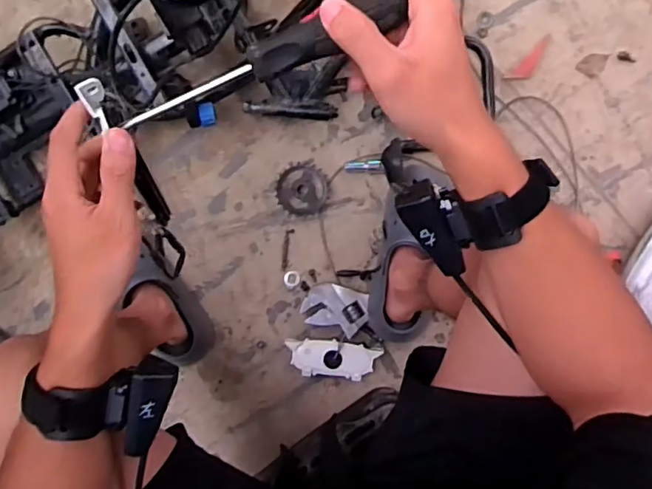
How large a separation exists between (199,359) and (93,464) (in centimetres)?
45.9

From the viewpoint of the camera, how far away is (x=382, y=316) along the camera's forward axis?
0.831m

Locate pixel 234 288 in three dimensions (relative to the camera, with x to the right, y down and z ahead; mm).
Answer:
(-143, 69, 865)

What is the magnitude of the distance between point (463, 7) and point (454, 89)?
658mm

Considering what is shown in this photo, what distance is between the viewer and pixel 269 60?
347mm

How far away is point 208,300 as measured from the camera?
2.851 feet

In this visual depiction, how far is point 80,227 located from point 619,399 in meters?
0.361

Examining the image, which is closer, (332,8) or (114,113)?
(332,8)

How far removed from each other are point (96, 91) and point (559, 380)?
374 mm

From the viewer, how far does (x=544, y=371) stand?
392 millimetres

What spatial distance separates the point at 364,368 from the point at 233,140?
41.5 centimetres

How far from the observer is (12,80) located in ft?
2.599

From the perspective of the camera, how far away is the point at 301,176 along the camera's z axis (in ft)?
2.830

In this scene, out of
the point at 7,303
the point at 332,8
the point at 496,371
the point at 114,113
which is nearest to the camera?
the point at 332,8

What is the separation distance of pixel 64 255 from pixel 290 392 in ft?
1.814

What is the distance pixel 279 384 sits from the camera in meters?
0.852

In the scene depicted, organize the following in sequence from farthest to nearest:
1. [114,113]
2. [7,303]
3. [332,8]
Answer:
[7,303] → [114,113] → [332,8]

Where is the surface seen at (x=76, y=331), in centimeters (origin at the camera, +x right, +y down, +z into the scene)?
(-16.4, 5.7, 36.2)

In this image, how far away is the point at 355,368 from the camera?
860 millimetres

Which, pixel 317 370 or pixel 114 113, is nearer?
pixel 114 113

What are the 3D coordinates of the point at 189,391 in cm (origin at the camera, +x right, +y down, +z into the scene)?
(-21.3, 23.0, 86.1)

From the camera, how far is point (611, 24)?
0.905 metres
